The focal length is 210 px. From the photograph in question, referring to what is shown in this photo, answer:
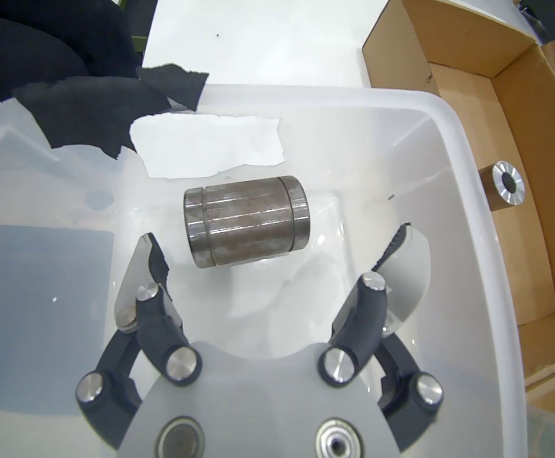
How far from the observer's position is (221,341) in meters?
0.15

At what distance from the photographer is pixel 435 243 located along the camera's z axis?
5.32 inches

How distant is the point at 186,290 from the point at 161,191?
7.8 cm

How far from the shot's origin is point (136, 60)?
411 mm

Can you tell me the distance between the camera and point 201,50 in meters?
0.19

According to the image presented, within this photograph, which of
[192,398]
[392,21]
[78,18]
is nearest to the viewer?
[192,398]

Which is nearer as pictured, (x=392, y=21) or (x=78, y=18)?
(x=392, y=21)

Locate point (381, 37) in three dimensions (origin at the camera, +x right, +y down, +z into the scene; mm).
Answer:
(102, -186, 188)

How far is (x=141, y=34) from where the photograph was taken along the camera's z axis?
693 millimetres

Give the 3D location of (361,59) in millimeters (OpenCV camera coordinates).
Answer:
(95, -192, 223)

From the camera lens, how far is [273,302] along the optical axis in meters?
0.16

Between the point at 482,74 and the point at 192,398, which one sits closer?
the point at 192,398

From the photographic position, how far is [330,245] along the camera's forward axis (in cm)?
17.6

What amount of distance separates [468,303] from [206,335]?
166 millimetres

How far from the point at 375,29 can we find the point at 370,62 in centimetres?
3.0

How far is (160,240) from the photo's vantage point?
0.15 meters

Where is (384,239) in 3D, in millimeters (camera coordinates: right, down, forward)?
(90, 9, 179)

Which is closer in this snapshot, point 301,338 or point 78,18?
point 301,338

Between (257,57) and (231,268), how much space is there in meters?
0.21

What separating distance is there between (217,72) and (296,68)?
8.0 centimetres

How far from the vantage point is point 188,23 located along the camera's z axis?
19.4 centimetres

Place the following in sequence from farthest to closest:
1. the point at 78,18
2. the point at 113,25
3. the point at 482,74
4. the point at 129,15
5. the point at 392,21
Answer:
the point at 129,15 → the point at 113,25 → the point at 78,18 → the point at 482,74 → the point at 392,21

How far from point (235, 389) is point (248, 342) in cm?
10.8
